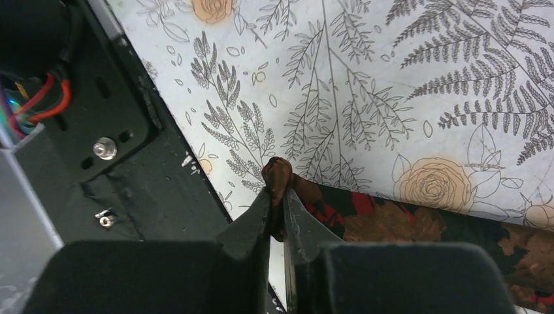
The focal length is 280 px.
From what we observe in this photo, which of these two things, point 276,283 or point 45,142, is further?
point 45,142

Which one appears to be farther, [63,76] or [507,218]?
[63,76]

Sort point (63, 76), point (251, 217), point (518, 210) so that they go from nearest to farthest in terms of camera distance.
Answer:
point (251, 217) < point (518, 210) < point (63, 76)

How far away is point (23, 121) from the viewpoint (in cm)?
20.1

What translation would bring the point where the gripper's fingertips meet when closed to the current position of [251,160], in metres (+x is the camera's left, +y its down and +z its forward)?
(0.017, -0.018, 0.027)

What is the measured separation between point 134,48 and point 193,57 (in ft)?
0.141

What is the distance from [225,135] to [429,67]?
0.124m

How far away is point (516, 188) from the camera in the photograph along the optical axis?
0.495 feet

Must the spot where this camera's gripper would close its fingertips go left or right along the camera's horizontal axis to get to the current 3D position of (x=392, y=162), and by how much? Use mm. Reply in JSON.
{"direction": "right", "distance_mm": 66}

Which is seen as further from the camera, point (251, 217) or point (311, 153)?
point (311, 153)

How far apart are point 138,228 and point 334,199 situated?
132mm

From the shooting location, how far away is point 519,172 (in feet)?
0.492

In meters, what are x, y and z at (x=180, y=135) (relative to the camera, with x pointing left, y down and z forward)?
(0.064, -0.016, 0.183)

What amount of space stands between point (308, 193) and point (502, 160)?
0.106 m

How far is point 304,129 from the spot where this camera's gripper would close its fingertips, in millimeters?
44

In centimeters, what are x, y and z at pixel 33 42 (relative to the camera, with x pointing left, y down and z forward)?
(13.9, -6.7, 15.8)

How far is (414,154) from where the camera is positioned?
0.159 meters

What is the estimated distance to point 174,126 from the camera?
184mm

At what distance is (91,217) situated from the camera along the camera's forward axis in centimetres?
19.4

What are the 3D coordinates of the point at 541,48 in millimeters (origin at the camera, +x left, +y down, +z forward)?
(-135, -57, 144)

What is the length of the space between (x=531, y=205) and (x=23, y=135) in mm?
327

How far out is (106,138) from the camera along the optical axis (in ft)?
0.597

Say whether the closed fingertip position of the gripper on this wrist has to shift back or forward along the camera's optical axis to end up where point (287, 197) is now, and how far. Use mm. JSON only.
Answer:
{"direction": "back", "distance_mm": 23}

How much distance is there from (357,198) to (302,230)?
82 mm

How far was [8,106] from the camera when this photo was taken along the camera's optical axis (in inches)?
8.11

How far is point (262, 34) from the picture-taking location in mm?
169

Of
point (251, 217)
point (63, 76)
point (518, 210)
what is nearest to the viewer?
point (251, 217)
